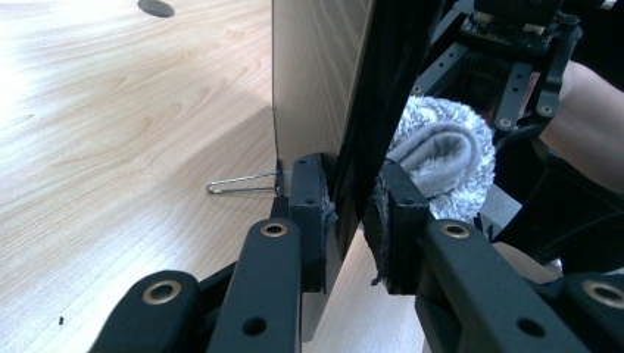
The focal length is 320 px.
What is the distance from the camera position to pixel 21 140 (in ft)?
0.873

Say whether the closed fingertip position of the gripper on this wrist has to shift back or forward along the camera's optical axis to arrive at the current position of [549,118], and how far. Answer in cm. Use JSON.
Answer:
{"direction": "forward", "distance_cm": 5.1}

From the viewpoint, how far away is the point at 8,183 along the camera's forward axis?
242 mm

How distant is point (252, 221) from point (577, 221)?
1.404 feet

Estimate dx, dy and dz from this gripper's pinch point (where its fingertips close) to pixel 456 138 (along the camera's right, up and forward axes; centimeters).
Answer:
(4.7, 1.7, 1.4)

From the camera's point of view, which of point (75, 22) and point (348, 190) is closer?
point (348, 190)

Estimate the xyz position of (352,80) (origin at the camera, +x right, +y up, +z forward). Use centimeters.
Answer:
(0.9, 2.1, 6.9)

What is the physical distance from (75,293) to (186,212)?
9.7 cm

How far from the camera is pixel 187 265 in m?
0.256

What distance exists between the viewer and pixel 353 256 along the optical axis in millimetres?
325

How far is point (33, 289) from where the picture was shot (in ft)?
0.686

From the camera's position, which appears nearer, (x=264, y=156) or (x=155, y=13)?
(x=264, y=156)

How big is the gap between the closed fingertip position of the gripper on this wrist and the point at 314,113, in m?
0.034

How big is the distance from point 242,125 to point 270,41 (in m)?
0.222

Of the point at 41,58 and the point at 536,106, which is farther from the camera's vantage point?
the point at 41,58

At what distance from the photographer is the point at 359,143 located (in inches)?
3.07

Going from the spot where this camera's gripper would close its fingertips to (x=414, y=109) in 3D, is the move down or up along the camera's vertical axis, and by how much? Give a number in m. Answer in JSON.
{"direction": "up", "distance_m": 0.031}

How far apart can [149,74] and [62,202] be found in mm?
188

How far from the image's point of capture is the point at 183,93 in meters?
0.375

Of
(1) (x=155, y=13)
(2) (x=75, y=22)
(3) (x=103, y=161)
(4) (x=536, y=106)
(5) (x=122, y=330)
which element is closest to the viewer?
(5) (x=122, y=330)

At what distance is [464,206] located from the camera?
0.126 m

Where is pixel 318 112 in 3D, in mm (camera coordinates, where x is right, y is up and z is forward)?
(2, 23, 115)

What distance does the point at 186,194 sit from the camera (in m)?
0.295

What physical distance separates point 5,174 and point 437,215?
1.021ft

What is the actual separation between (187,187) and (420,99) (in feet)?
0.766

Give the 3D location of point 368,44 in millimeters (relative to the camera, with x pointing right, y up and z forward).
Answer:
(11, 26, 62)

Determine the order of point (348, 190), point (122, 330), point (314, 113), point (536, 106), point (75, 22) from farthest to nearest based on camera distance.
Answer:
1. point (75, 22)
2. point (536, 106)
3. point (314, 113)
4. point (348, 190)
5. point (122, 330)
